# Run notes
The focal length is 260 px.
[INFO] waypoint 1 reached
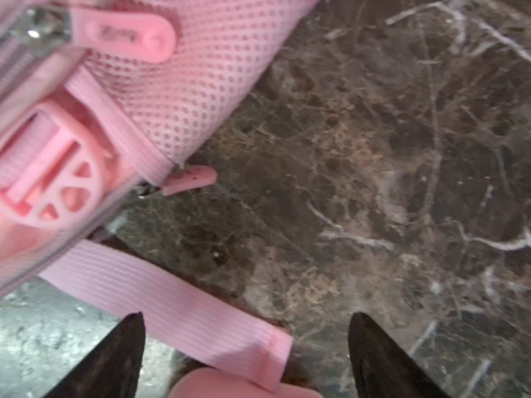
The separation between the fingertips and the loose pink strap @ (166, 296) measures 1.8 inches.
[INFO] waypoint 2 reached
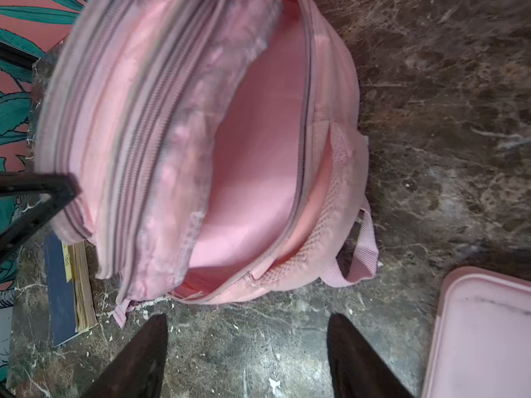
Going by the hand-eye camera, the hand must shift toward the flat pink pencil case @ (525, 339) down.
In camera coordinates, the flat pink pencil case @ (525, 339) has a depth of 5.5 inches.
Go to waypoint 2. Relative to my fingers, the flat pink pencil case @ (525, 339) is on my right.
